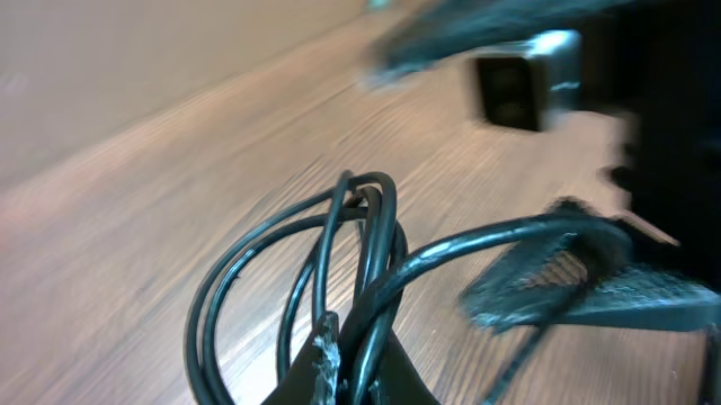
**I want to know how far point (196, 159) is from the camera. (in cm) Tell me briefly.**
The camera sees point (196, 159) at a depth of 50.3 centimeters.

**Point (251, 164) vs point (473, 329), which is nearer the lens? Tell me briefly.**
Comparing point (251, 164) with point (473, 329), the nearer to the camera is point (473, 329).

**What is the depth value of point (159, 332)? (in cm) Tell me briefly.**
In camera coordinates, point (159, 332) has a depth of 34.9 centimeters.

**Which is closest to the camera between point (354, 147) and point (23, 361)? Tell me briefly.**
Between point (354, 147) and point (23, 361), the one closer to the camera is point (23, 361).

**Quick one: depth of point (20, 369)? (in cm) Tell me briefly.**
Looking through the camera, point (20, 369) is about 32.1 centimeters away.

